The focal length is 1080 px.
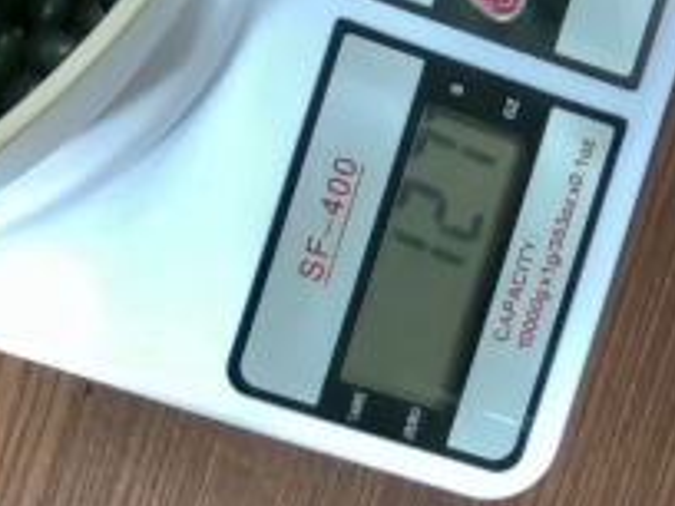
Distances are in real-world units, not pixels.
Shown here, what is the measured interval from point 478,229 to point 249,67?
0.049 m

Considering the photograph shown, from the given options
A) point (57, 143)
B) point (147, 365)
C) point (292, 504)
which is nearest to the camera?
point (57, 143)

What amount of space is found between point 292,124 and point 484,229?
3.9 centimetres

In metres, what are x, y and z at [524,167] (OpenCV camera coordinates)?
(0.033, -0.015, 0.195)

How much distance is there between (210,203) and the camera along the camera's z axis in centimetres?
18.9

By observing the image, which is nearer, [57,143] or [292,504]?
[57,143]

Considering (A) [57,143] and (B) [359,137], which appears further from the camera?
(B) [359,137]

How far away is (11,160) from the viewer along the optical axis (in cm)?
11.8

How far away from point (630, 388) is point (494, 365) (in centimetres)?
3.4

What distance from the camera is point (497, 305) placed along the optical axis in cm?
19.3

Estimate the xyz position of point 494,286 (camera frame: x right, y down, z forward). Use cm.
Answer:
(2.8, 0.6, 19.3)

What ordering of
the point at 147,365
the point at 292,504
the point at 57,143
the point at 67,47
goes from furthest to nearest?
the point at 292,504 → the point at 147,365 → the point at 67,47 → the point at 57,143

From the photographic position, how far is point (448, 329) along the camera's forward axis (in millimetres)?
192

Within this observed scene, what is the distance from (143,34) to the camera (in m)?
0.118

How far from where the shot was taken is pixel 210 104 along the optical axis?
190mm

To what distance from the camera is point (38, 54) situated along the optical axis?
16.1 centimetres

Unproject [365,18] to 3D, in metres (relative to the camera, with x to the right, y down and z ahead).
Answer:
(0.005, -0.041, 0.193)

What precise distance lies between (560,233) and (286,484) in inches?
2.80

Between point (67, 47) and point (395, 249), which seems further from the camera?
point (395, 249)

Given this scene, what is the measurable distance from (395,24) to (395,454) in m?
0.076

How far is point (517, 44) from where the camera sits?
7.71 inches

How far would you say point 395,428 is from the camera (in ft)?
0.625

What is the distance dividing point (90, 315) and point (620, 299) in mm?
101
